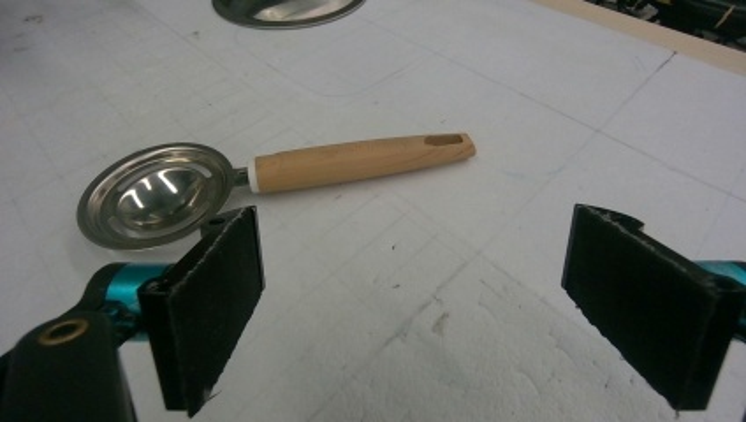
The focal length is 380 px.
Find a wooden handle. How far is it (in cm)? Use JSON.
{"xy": [340, 162], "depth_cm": 19.7}
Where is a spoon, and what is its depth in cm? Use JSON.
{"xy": [162, 190], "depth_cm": 19.7}
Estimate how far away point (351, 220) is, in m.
0.193
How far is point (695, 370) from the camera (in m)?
0.066
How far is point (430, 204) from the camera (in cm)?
19.8
